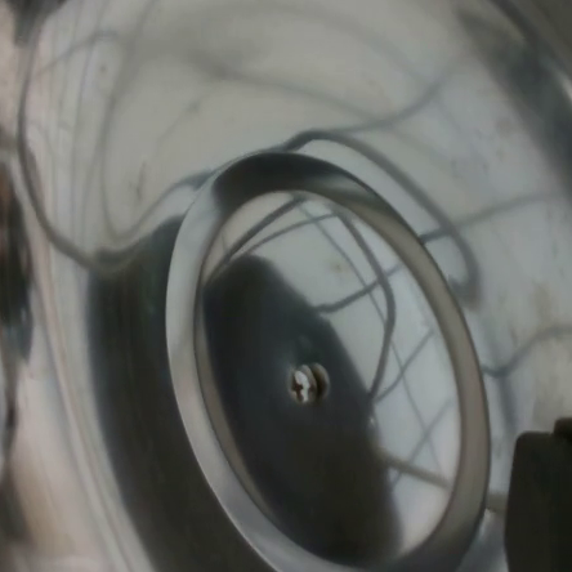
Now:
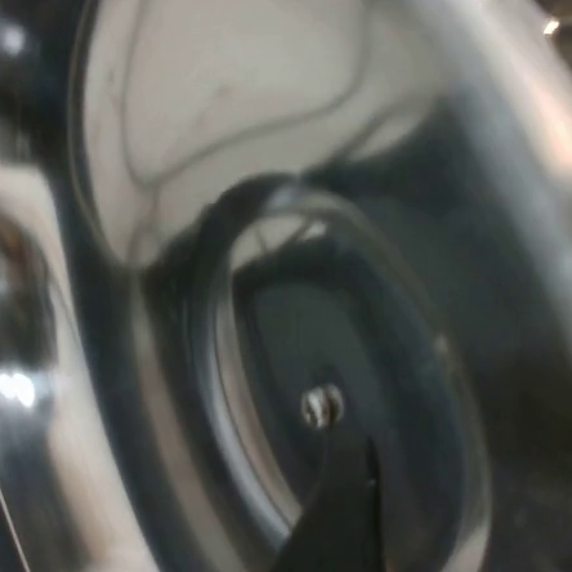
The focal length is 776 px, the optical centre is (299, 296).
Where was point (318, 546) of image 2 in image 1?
on the gripper
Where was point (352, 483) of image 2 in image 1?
on the gripper
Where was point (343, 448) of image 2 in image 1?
on the gripper
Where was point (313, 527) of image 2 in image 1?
on the gripper
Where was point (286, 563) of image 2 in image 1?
on the gripper
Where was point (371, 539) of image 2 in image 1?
on the gripper
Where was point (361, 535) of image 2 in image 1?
on the gripper
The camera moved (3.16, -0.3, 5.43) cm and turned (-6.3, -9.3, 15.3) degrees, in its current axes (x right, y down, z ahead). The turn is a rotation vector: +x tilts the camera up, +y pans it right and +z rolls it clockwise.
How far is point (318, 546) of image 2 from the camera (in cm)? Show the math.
In image 1: it moves with the camera, so can't triangulate
Depth by eye ≈ 8.0 cm
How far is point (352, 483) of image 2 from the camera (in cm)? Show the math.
In image 1: it moves with the camera, so can't triangulate
Depth by eye ≈ 9.4 cm
